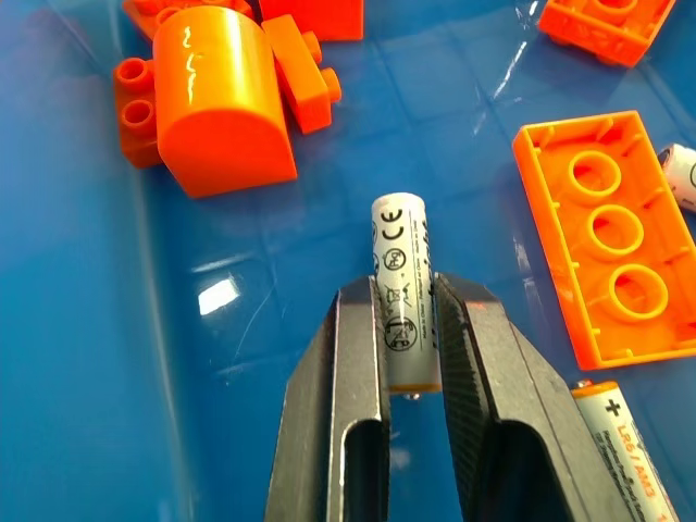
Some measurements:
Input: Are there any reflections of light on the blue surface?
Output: Yes, the glossy blue surface shows a few bright glare spots.
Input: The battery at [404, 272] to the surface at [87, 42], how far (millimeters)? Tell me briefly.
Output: Roughly 130 mm.
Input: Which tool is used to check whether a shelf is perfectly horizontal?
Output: A spirit level
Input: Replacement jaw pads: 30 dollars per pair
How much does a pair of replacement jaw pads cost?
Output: A pair of replacement jaw pads costs 30 dollars.
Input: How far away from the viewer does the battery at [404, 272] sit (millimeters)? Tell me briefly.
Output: Approximately 100 mm.
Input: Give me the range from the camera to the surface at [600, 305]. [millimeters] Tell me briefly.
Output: Looks like 103 mm.
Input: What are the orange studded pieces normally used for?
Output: Building toy structures
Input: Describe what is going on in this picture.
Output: A gripper with two dark metal jaws is holding a small white cylinder with printed symbols on it. Below it is a shiny blue surface with several bright orange toy bricks and other small cylinders scattered around.
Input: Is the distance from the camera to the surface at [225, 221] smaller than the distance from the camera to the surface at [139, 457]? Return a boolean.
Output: false
